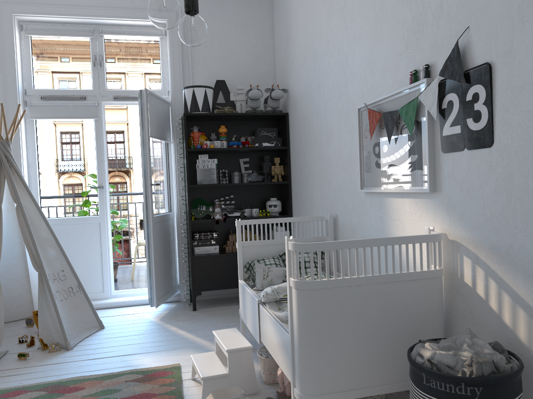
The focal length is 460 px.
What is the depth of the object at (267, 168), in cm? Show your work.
Opposite edges: (268, 155), (265, 182)
True size ≈ 25.0 cm
Size in the image = √((268 - 265)² + (182 - 155)²) = 27 px
Depth = focal length × true size / size in the image = 460 × 25.0 / 27 = 425.9 cm
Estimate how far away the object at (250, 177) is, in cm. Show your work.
Opposite edges: (231, 177), (270, 175)
True size ≈ 34.6 cm
Size in the image = √((270 - 231)² + (177 - 175)²) = 39 px
Depth = focal length × true size / size in the image = 460 × 34.6 / 39 = 408.1 cm
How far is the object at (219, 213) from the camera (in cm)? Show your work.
Opposite edges: (219, 202), (223, 222)
True size ≈ 17.7 cm
Size in the image = √((223 - 219)² + (222 - 202)²) = 20 px
Depth = focal length × true size / size in the image = 460 × 17.7 / 20 = 407.1 cm
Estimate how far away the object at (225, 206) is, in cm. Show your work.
Opposite edges: (213, 205), (234, 205)
True size ≈ 19.2 cm
Size in the image = 234 - 213 = 21 px
Depth = focal length × true size / size in the image = 460 × 19.2 / 21 = 420.6 cm
